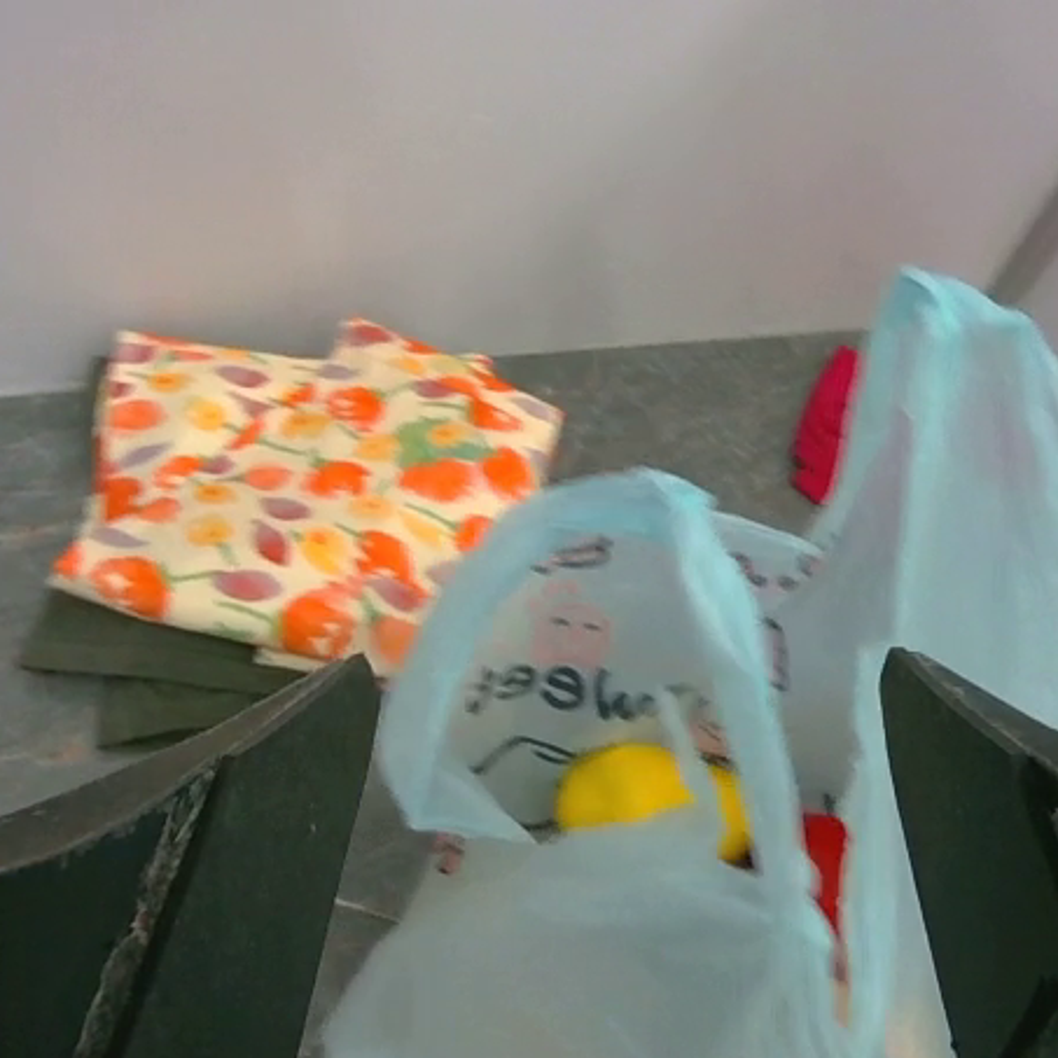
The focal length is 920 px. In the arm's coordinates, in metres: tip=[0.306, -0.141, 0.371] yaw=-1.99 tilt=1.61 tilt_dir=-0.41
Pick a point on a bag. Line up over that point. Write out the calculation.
Bag: pixel (507, 1010)
Where the gripper would land: (497, 964)
Error right in the picture ≈ 0.004 m
Error up in the picture ≈ -0.011 m
Picture right, in the arm's axes = (cos(yaw), sin(yaw)) = (cos(-1.99), sin(-1.99)) = (-0.407, -0.913)
Picture up, in the arm's axes = (-sin(yaw), cos(yaw)) = (0.913, -0.407)
Move = error right × picture right + error up × picture up = 0.004 × (-0.407, -0.913) + (-0.011) × (0.913, -0.407) = (-0.012, 0.001) m
Target = tip + move = (0.306, -0.141) + (-0.012, 0.001) = (0.294, -0.140) m
Length of the move = √((-0.012)² + 0.001²) = 0.012 m
Already lined up (within 0.02 m)? 0.012 < 0.02, so yes
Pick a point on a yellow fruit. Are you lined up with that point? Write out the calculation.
Yellow fruit: pixel (620, 783)
Where the gripper would land: (497, 964)
Error right in the picture ≈ 0.068 m
Error up in the picture ≈ 0.138 m
Picture right, in the arm's axes = (cos(yaw), sin(yaw)) = (cos(-1.99), sin(-1.99)) = (-0.407, -0.913)
Picture up, in the arm's axes = (-sin(yaw), cos(yaw)) = (0.913, -0.407)
Move = error right × picture right + error up × picture up = 0.068 × (-0.407, -0.913) + 0.138 × (0.913, -0.407) = (0.098, -0.118) m
Target = tip + move = (0.306, -0.141) + (0.098, -0.118) = (0.404, -0.259) m
Length of the move = √(0.098² + (-0.118)²) = 0.153 m
Lined up (within 0.02 m)? 0.153 ≥ 0.02, so no
